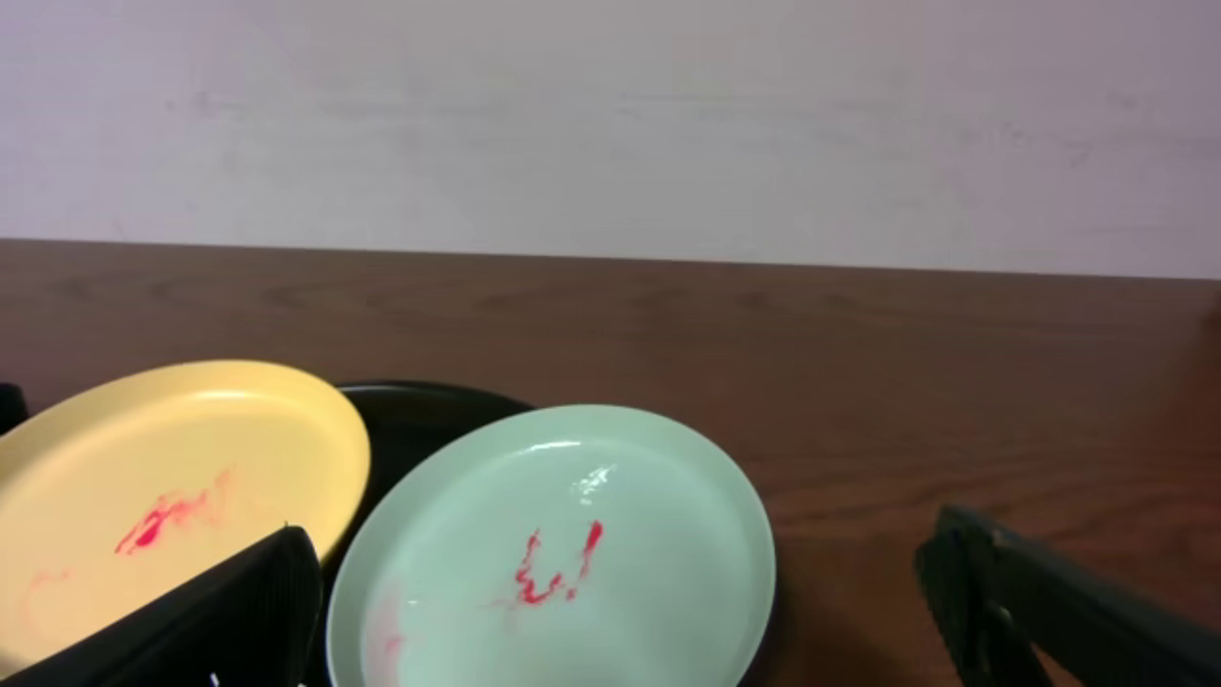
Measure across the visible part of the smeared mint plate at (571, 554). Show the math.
Real size ≈ 18.2 cm
Edge pixels: (351, 546), (773, 546)
Size in pixels = 773 − 351 = 422 px
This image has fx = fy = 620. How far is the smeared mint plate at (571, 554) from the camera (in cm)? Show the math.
Depth = focal length × real size ÷ size in pixels = 620 × 18.2 ÷ 422 = 26.7 cm
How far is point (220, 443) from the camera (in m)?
0.33
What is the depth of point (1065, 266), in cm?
60.1
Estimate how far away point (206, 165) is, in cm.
58.5
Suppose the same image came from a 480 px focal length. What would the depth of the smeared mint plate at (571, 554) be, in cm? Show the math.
Depth = focal length × real size ÷ size in pixels = 480 × 18.2 ÷ 422 = 20.7 cm
